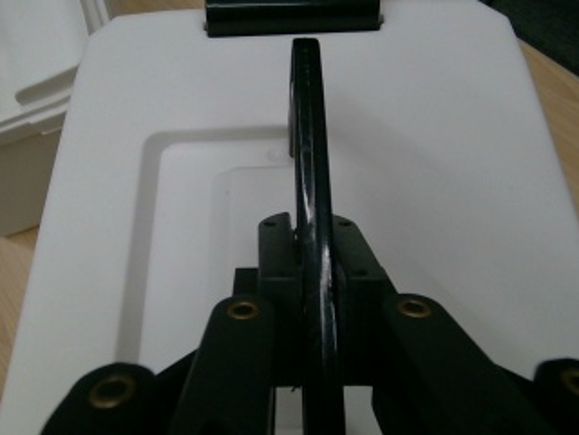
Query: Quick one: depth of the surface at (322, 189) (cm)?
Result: 8.5 cm.
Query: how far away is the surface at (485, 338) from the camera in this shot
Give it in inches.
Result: 4.6 in.
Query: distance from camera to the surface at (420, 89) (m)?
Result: 0.169 m.
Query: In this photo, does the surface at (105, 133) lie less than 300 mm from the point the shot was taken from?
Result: Yes.
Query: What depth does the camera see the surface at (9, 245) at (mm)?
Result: 307 mm.
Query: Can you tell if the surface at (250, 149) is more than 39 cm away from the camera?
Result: No.
